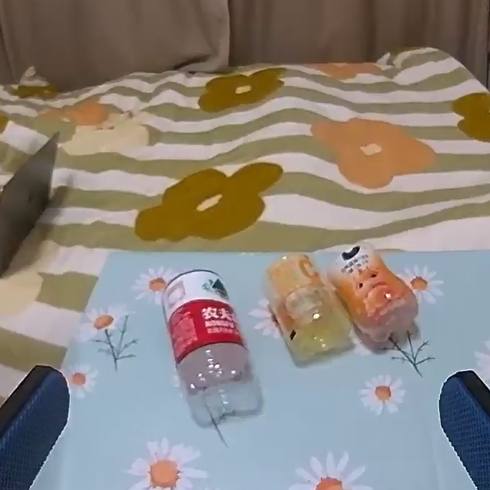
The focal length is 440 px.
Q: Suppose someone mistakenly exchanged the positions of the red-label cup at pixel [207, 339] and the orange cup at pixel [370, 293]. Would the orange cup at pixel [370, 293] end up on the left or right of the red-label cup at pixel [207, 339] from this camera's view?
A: left
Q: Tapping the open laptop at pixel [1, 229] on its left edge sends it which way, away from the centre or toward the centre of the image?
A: toward the centre
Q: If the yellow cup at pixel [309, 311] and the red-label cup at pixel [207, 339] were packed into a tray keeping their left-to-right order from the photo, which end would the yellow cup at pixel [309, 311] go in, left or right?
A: right
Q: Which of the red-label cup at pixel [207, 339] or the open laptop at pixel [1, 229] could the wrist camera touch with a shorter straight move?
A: the red-label cup
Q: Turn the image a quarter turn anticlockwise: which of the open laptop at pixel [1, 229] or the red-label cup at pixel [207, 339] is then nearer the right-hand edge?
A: the red-label cup
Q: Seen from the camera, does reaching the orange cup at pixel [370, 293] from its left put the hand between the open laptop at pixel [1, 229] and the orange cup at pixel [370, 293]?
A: yes
